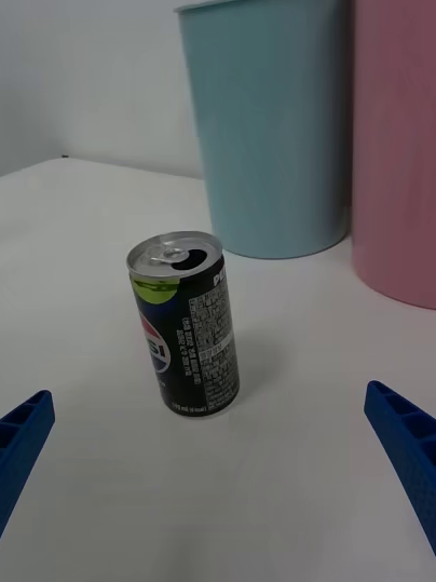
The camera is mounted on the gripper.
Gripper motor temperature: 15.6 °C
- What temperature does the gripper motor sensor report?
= 15.6 °C
- depth from camera for the bins at pixel (264,112)
In centimeters, please. Round it. Just the number.
= 34
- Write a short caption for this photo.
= An opened black Pepsi can stands on a white table between the gripper's blue fingers.
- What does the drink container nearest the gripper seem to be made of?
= It seems to be made of metal, probably aluminum.
- For this image, determine the depth of point (119,86). In centimeters, please. Round it. Just the number.
= 68
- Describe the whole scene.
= A small black drink can with a lime-green patch near its top stands on a white surface. Behind it are a light blue container and a pink one, in front of a pale wall. Dark blue gripper fingers poke in at the left and right edges.
